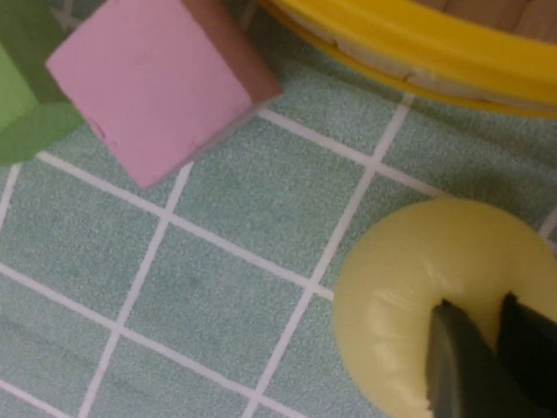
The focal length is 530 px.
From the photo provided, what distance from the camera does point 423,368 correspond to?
0.115 metres

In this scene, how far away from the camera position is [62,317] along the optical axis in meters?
0.166

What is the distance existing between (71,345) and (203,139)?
0.095 metres

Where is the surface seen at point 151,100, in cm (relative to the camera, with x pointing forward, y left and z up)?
(11.1, 2.7, 2.3)

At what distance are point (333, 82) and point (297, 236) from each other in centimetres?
4.3

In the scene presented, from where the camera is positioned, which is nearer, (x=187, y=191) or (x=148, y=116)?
(x=148, y=116)

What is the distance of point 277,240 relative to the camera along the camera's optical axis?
0.151 metres

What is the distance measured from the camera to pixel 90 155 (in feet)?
0.508

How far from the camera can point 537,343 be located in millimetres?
97

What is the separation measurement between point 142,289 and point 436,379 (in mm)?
92

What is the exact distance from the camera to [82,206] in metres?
0.158

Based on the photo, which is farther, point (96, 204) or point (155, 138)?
point (96, 204)

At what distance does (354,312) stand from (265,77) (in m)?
0.061

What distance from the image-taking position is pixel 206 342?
160 millimetres

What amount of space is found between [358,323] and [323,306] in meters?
0.031

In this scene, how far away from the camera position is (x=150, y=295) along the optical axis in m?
0.160

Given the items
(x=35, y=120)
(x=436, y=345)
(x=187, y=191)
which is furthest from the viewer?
(x=187, y=191)

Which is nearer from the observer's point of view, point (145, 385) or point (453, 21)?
point (453, 21)

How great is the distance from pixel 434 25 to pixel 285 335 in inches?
4.10

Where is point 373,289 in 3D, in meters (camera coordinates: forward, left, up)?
(0.120, -0.022, -0.018)

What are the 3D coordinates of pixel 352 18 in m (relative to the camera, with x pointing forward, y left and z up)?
(0.080, -0.011, 0.029)

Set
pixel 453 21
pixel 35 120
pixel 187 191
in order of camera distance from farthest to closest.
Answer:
pixel 187 191 > pixel 35 120 > pixel 453 21

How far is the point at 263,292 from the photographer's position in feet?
0.507
